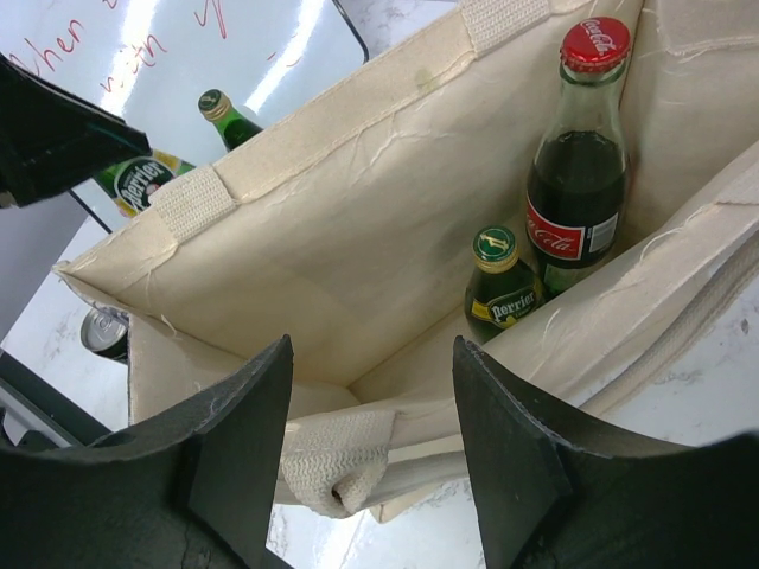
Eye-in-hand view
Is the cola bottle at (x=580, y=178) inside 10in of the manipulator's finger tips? yes
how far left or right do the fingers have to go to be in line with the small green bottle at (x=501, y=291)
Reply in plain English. The side offset from the fingertips to the small green bottle at (x=501, y=291) works out to 3.4in to the right.
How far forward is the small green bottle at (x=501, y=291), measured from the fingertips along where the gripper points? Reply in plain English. Only counting the approach direction, the small green bottle at (x=501, y=291) is forward of the fingertip plane by 4.8in.
